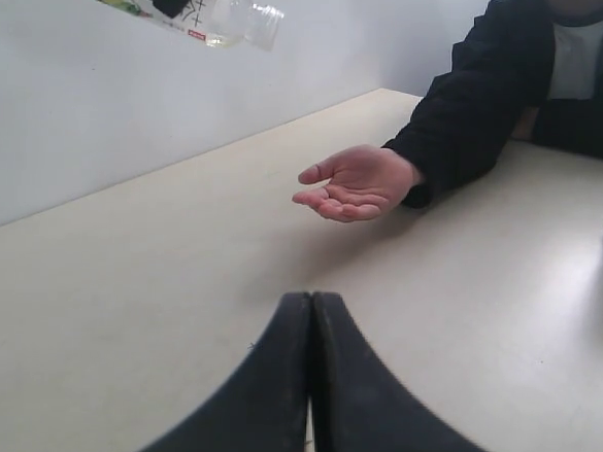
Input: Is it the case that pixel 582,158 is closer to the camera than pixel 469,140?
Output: no
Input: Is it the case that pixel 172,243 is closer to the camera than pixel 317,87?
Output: yes
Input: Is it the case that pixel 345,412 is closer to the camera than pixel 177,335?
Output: yes
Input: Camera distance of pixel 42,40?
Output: 60.4 cm
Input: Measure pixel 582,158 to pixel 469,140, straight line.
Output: 22.8 cm
